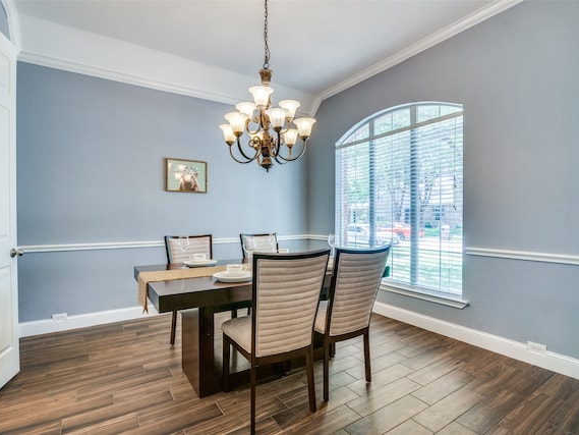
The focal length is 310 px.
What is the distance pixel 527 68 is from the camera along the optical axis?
8.21 feet

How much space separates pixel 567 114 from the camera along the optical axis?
2.30m

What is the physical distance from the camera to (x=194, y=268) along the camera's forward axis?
2425 millimetres

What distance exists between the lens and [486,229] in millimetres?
2763

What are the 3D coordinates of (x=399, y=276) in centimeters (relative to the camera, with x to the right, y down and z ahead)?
(127, 68, 358)

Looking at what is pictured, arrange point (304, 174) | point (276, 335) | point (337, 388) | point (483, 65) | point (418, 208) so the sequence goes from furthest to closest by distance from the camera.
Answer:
point (304, 174), point (418, 208), point (483, 65), point (337, 388), point (276, 335)

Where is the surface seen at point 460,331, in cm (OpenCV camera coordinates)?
(161, 108, 293)

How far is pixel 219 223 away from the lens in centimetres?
407

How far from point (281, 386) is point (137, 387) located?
39.1 inches

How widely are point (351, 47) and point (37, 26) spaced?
3101mm

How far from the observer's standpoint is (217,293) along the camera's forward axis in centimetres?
177

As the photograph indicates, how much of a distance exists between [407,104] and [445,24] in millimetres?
769

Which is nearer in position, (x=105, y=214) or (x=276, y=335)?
(x=276, y=335)

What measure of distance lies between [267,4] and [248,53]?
92cm

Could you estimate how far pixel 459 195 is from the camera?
3.00 meters

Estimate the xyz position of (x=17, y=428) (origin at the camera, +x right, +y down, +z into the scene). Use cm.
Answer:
(-151, 117, 170)

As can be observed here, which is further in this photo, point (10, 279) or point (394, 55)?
point (394, 55)

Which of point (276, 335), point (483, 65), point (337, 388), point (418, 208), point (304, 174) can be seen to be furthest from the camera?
point (304, 174)

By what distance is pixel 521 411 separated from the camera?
1.89m

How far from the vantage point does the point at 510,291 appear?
2625 millimetres

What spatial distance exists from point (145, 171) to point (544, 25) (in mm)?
3944

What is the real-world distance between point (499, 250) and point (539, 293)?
0.43m

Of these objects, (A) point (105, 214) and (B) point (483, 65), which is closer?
(B) point (483, 65)
